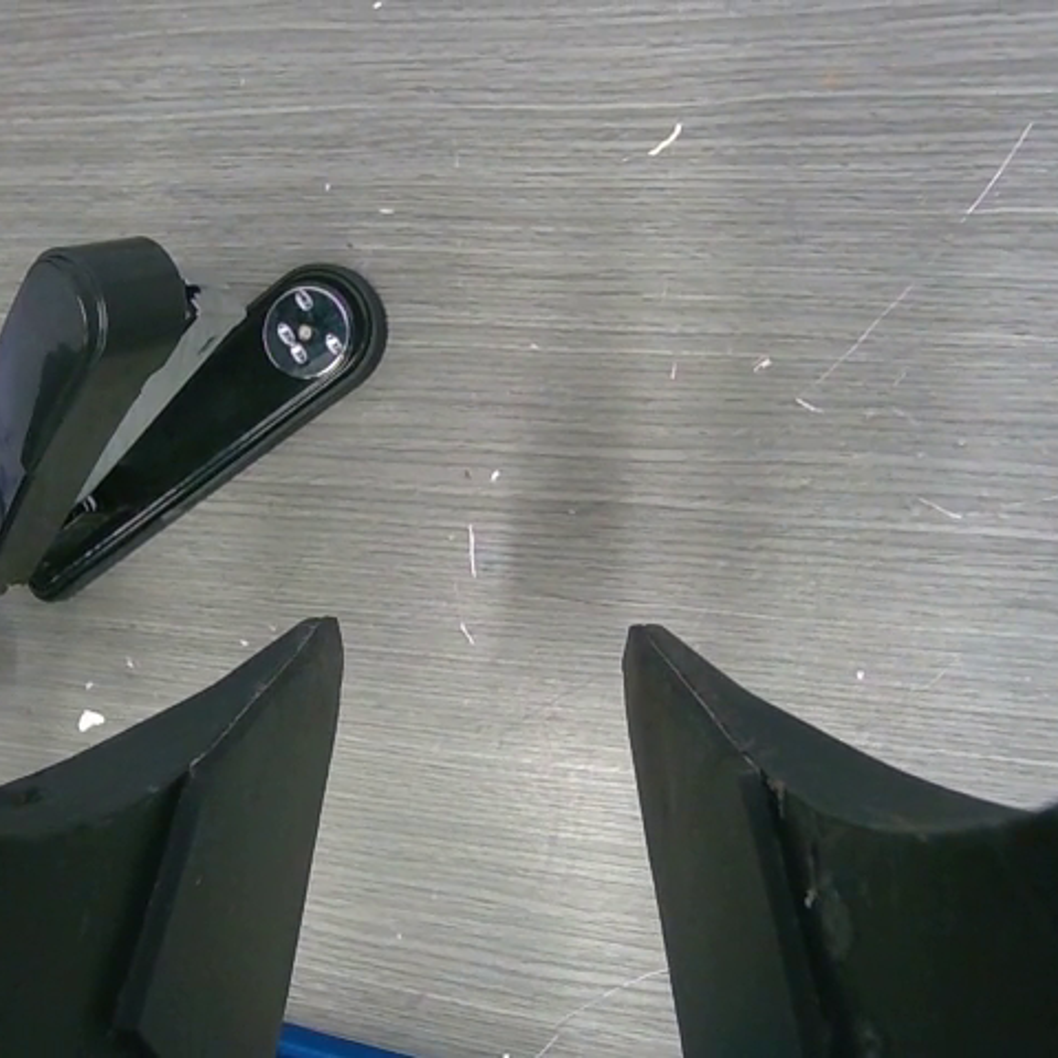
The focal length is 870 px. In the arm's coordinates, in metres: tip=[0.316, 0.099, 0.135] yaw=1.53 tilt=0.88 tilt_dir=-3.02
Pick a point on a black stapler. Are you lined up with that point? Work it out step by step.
Black stapler: at (139, 386)
Spot straight below the gripper: (565, 591)
Gap right in the picture ≈ -0.095 m
Gap up in the picture ≈ 0.055 m
Picture right, in the arm's axes = (cos(yaw), sin(yaw)) = (cos(1.53), sin(1.53)) = (0.041, 0.999)
Picture up, in the arm's axes = (-sin(yaw), cos(yaw)) = (-0.999, 0.041)
Move = gap right · picture right + gap up · picture up = -0.095 · (0.041, 0.999) + 0.055 · (-0.999, 0.041) = (-0.059, -0.093) m
Goal = tip + move = (0.316, 0.099) + (-0.059, -0.093) = (0.257, 0.006) m
Length of the move = √((-0.059)² + (-0.093)²) = 0.110 m
Lined up (within 0.02 m)? 0.110 ≥ 0.02, so no
